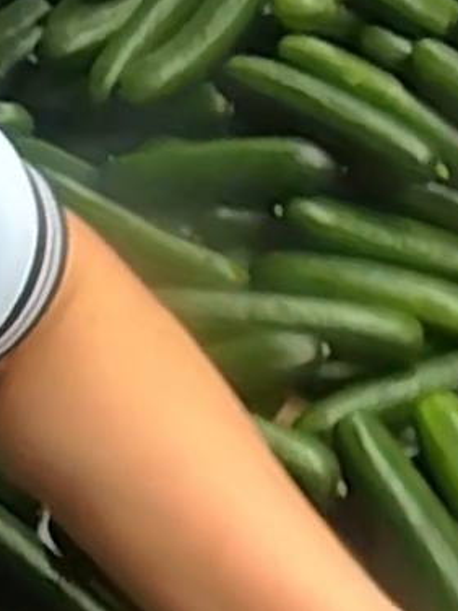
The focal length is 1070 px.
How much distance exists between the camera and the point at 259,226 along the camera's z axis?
60.3 centimetres

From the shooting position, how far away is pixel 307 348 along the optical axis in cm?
52.2

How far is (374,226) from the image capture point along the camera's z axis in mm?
584

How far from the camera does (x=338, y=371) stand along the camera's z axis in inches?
22.52

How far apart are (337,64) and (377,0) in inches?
1.64

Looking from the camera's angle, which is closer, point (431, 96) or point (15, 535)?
point (15, 535)

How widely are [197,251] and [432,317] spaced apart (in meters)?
0.13

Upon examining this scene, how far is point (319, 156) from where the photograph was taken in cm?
57.1

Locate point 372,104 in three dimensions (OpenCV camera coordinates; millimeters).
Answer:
(77, -108, 571)

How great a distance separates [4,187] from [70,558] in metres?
0.21

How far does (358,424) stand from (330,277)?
9.4 centimetres

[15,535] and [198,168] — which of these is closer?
[15,535]

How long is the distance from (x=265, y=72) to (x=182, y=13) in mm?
61

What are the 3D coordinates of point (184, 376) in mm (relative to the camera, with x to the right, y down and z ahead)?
(-16, 25, 381)

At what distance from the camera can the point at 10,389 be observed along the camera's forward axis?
0.39 m

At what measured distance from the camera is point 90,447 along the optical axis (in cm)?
37.0

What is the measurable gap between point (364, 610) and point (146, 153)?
0.32 meters

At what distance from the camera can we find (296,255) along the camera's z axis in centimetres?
58.5

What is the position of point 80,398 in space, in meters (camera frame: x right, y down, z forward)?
(-0.051, 0.032, 0.371)

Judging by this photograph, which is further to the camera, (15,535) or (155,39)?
(155,39)

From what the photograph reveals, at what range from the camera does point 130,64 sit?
1.912 feet
